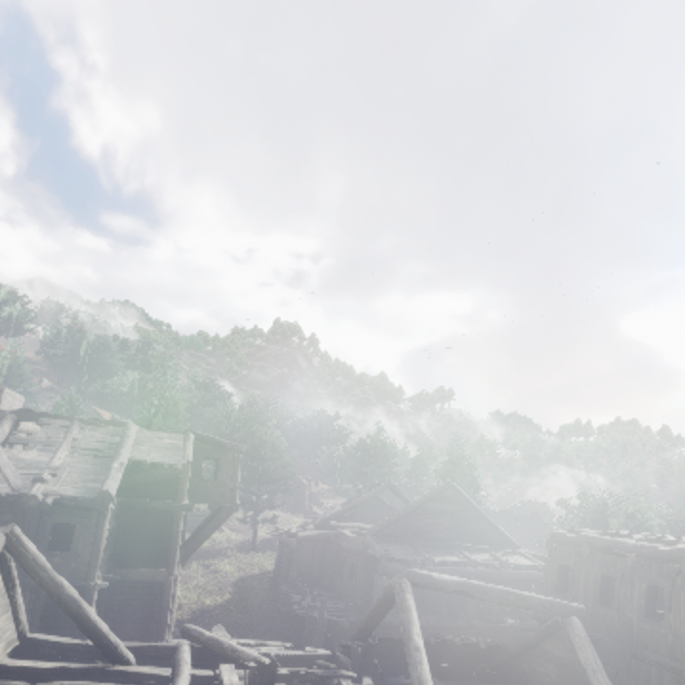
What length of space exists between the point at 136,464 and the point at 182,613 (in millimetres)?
8818

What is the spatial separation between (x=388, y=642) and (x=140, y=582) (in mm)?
13440

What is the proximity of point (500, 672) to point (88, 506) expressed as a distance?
593 inches

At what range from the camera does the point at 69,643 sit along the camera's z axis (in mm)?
17073

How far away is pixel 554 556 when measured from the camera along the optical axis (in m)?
20.7

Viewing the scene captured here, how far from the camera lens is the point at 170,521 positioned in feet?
88.9

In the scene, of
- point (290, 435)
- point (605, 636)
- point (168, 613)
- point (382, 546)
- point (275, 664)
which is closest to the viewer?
point (275, 664)

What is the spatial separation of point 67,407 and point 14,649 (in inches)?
1522

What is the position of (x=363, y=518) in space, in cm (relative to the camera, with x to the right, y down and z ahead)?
(163, 1289, 4287)

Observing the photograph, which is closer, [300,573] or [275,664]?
[275,664]

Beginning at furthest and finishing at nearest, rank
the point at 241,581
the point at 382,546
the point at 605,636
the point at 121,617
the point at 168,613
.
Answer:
the point at 241,581 → the point at 382,546 → the point at 121,617 → the point at 168,613 → the point at 605,636

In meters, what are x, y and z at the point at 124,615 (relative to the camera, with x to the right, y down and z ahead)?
(-8.96, 11.62, 25.80)

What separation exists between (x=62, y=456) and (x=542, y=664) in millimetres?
18573

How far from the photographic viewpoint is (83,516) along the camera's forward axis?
874 inches

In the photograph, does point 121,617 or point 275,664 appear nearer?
point 275,664

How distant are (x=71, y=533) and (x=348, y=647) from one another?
47.1ft

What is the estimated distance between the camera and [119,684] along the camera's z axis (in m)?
14.8

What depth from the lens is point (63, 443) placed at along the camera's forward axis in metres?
25.0

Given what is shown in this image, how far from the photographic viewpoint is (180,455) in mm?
26117

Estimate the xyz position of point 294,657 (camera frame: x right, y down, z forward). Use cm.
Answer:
(-139, 968, 1809)

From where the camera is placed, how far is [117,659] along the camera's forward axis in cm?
1507

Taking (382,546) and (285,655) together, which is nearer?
(285,655)

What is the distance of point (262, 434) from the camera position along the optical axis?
46589 mm
